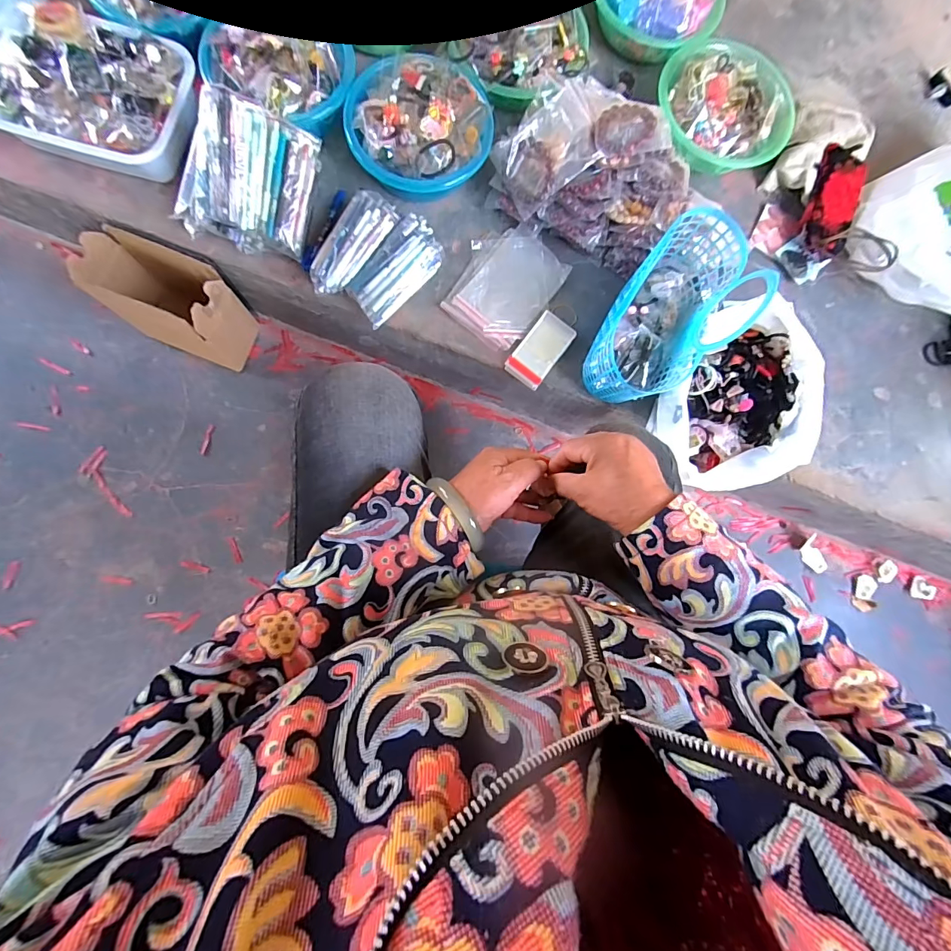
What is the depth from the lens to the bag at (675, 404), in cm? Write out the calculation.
Edges: (736, 301), (736, 491)
Actual size across the line of sight: about 29.1 cm
Size in pixels = 491 - 301 = 190 px
Focal length: about 430 px
Distance from the camera = focal length * actual size / size in pixels = 430 * 29.1 / 190 = 65.9 cm
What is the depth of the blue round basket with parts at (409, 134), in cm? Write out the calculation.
Edges: (342, 126), (494, 126)
Actual size across the line of sight: about 24.5 cm
Size in pixels = 494 - 342 = 152 px
Distance from the camera = focal length * actual size / size in pixels = 430 * 24.5 / 152 = 69.3 cm
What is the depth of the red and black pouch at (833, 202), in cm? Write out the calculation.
Edges: (850, 151), (815, 257)
Actual size across the line of sight: about 20.2 cm
Size in pixels = sqrt((850 - 815)^2 + (257 - 151)^2) = 112 px
Distance from the camera = focal length * actual size / size in pixels = 430 * 20.2 / 112 = 77.6 cm
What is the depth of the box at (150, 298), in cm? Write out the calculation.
Edges: (67, 258), (256, 338)
Actual size across the line of sight: about 36.3 cm
Size in pixels = sqrt((256 - 67)^2 + (338 - 258)^2) = 205 px
Distance from the camera = focal length * actual size / size in pixels = 430 * 36.3 / 205 = 76.1 cm
